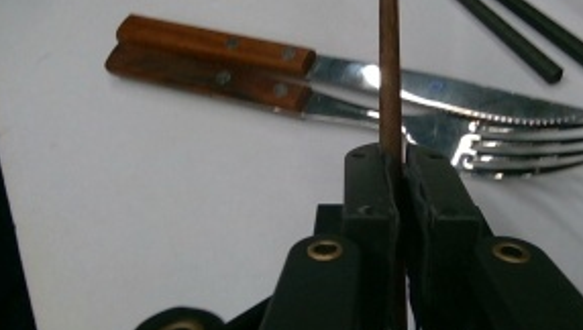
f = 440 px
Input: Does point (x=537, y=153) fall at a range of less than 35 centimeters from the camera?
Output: yes
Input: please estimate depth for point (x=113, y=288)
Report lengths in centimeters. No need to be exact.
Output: 17 centimeters
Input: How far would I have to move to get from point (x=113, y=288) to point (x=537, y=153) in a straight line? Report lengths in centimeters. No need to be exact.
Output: 15 centimeters
